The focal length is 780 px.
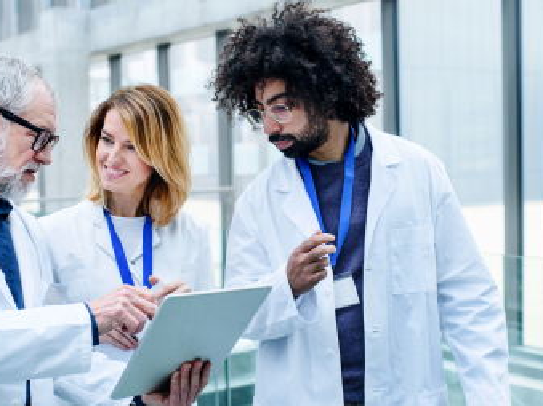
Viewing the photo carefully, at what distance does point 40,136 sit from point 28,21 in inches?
469

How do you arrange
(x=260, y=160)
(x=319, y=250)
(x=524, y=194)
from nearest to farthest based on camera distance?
(x=319, y=250) → (x=524, y=194) → (x=260, y=160)

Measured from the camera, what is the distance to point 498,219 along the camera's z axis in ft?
20.1

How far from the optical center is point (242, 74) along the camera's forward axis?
91.0 inches

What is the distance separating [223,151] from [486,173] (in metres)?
3.41

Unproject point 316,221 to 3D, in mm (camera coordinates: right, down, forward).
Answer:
(118, 49, 2069)

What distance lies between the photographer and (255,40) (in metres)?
2.29

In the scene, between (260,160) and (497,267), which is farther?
(260,160)

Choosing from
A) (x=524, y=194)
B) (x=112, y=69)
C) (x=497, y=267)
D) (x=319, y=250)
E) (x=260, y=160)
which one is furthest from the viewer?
(x=112, y=69)

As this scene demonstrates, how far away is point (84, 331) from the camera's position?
60.5 inches

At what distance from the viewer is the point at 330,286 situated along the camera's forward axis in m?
2.00

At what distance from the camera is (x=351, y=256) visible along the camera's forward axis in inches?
81.0

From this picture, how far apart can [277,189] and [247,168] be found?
21.0 ft

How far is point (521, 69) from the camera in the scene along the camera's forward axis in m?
5.94

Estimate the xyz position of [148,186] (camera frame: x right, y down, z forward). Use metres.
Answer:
(-0.35, -0.05, 2.22)

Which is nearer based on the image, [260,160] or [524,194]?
[524,194]

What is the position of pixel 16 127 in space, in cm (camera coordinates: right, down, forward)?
(-57, -17, 171)

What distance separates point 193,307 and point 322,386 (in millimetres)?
658

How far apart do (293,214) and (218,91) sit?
55 centimetres

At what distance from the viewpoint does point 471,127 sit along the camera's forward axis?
20.6ft

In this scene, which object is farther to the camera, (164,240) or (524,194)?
(524,194)

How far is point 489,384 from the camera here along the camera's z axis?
6.44ft

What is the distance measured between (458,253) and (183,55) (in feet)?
25.2
